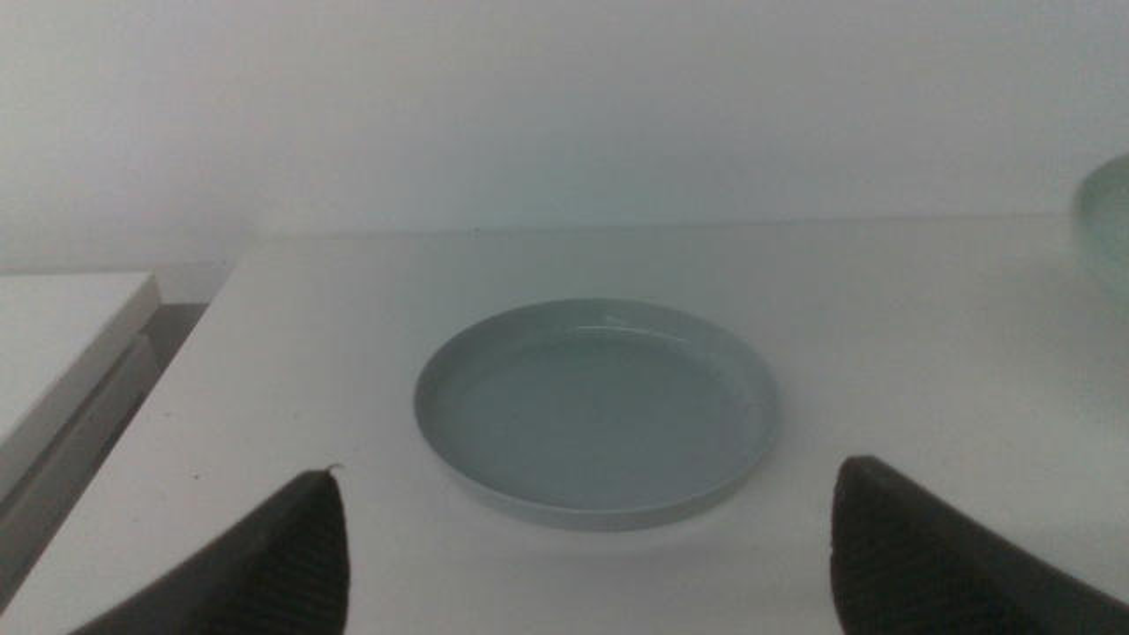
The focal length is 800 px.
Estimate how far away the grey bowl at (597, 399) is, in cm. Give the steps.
Real span ≈ 18.0 cm
Edges: (417, 415), (775, 415)
Span in pixels = 775 − 417 = 358 px
Distance = focal length × real span / span in pixels = 800 × 18.0 / 358 = 40.2 cm
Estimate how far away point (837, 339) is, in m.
0.483
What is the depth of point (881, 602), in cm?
10.4
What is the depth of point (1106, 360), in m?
0.455
